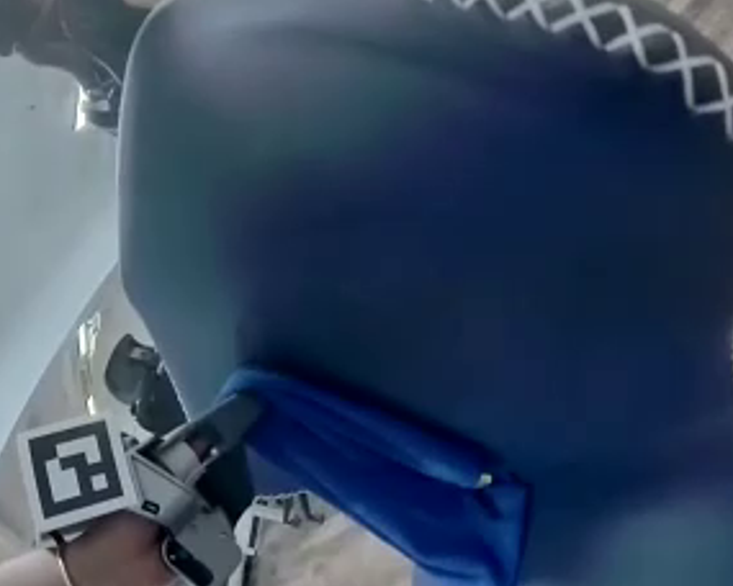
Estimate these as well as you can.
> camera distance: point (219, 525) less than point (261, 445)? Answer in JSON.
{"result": true}
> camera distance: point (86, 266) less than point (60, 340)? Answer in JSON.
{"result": false}
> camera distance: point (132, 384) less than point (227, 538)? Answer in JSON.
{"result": false}
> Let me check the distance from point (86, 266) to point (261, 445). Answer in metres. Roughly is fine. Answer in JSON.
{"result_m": 4.5}
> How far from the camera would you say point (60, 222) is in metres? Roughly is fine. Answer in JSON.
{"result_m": 3.8}
